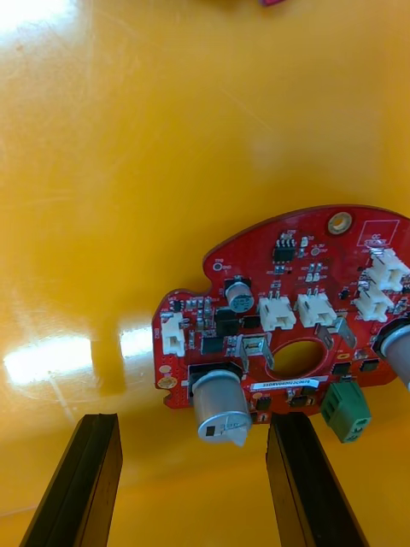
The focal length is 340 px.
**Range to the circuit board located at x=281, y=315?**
I'd estimate 89mm.

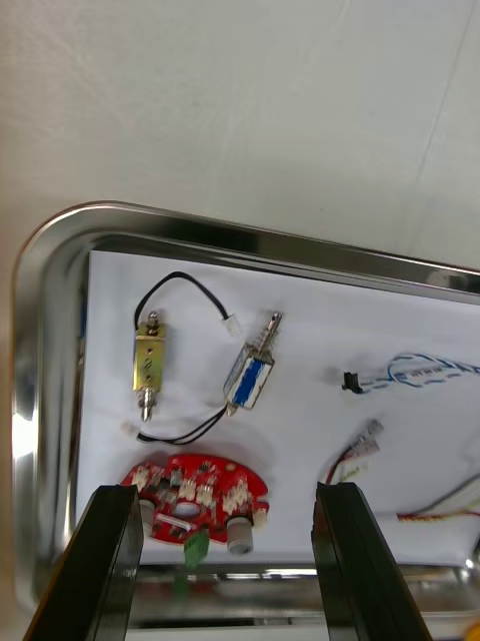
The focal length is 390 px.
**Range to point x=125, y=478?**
I'd estimate 221mm.

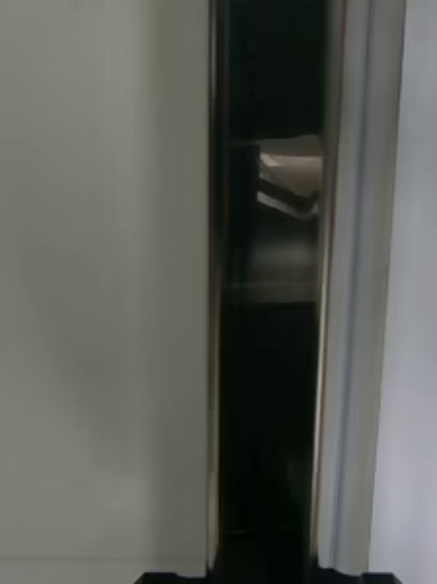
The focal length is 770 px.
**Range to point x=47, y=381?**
I'd estimate 116mm.

